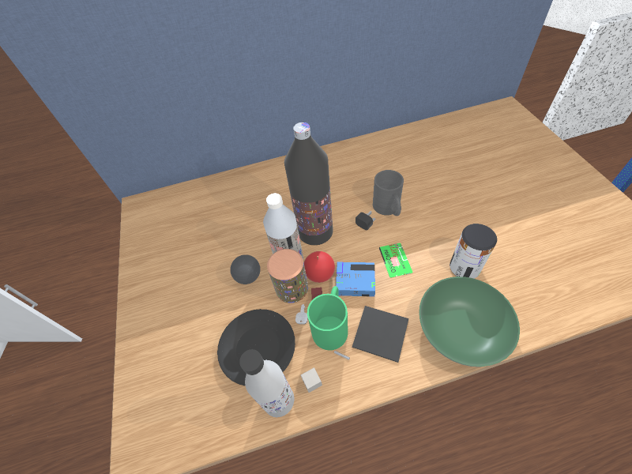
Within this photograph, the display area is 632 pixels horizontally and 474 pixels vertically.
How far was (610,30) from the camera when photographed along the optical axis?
1.561m

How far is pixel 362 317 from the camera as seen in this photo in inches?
29.70

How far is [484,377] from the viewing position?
4.427 feet

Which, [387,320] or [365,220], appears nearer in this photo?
[387,320]

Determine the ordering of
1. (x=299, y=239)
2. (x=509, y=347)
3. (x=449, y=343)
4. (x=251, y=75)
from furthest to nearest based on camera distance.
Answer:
(x=251, y=75), (x=299, y=239), (x=449, y=343), (x=509, y=347)

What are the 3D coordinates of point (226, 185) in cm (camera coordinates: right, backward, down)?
(-25.6, -103.1, -14.8)

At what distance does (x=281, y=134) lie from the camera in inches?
40.41

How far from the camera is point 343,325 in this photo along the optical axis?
65.8cm

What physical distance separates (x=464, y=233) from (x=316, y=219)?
0.307 metres

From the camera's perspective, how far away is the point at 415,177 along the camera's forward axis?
98.9cm

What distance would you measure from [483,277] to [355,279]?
0.282 metres

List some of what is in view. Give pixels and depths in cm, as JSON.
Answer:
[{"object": "plate", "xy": [256, 336], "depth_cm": 75.0}, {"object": "bottle", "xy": [266, 384], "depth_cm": 53.2}, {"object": "tile", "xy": [381, 333], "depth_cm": 73.0}, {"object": "plug", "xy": [364, 220], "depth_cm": 87.1}]

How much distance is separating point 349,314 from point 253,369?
0.323m

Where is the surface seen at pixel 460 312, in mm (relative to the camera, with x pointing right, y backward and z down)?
(297, -745, 156)

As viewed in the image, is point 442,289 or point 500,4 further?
point 500,4

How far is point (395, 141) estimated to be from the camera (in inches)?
42.64

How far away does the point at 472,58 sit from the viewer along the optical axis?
1015 mm

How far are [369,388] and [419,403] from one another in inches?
30.22
